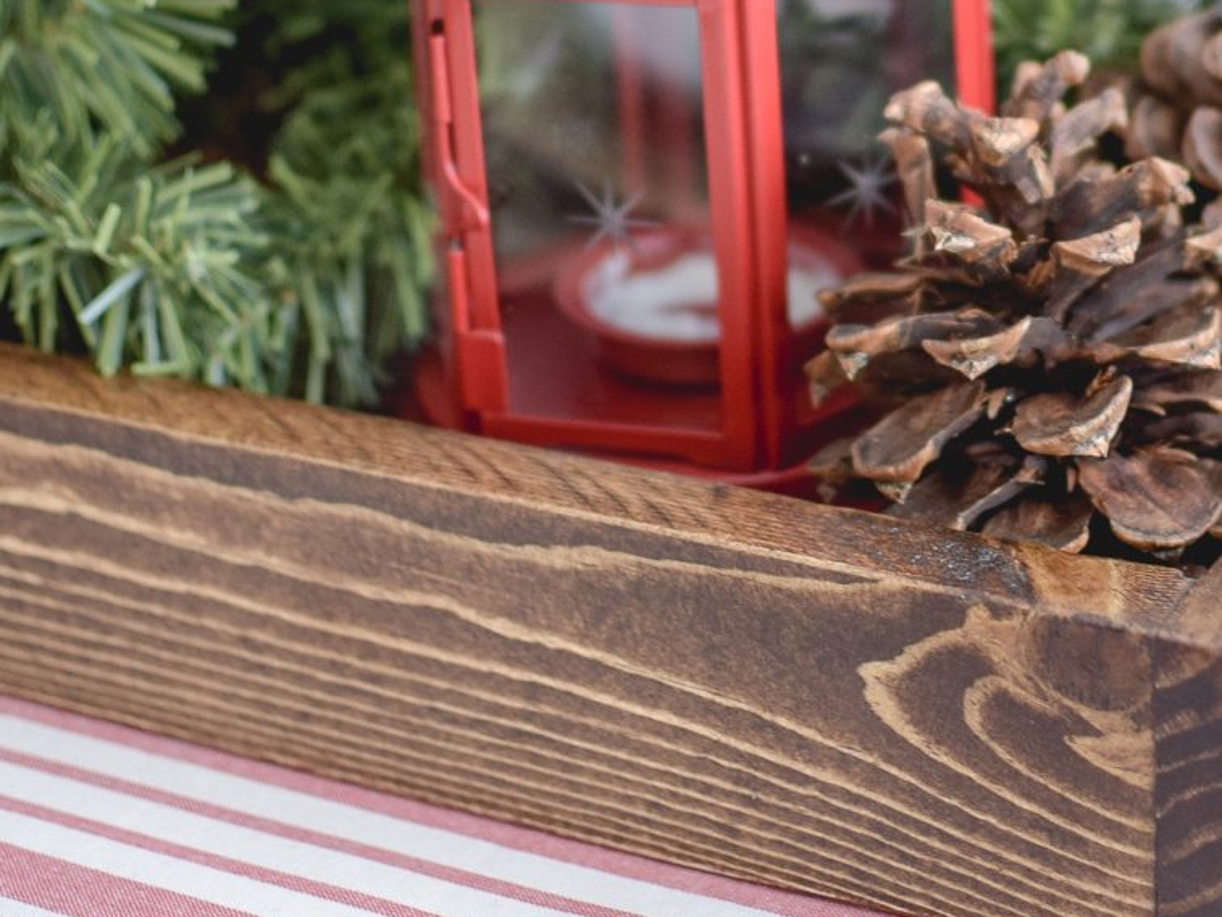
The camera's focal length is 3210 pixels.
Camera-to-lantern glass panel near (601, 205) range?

610 mm.

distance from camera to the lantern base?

625 mm.

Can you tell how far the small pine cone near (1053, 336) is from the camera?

557 mm.

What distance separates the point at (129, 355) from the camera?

624 mm.

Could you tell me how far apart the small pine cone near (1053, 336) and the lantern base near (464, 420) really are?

129 mm.

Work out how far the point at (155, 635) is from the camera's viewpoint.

604 mm.

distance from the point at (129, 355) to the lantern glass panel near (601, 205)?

97 mm.

